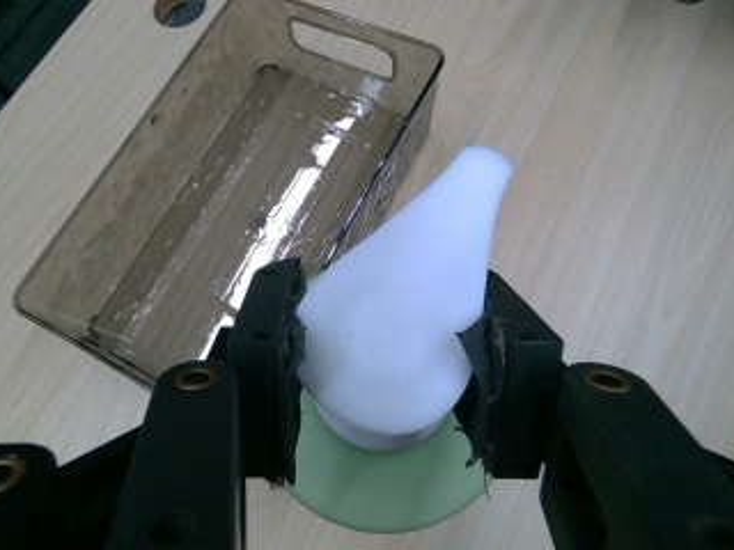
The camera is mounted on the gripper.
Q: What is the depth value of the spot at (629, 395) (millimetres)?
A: Approx. 70 millimetres
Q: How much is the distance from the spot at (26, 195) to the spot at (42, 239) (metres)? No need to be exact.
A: Approx. 0.04 metres
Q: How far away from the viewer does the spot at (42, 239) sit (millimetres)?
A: Approx. 363 millimetres
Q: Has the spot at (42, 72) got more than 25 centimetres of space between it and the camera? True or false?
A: True
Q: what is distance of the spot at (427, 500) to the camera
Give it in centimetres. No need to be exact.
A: Approx. 15 centimetres
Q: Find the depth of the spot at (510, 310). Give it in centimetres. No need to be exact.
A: Approx. 9 centimetres
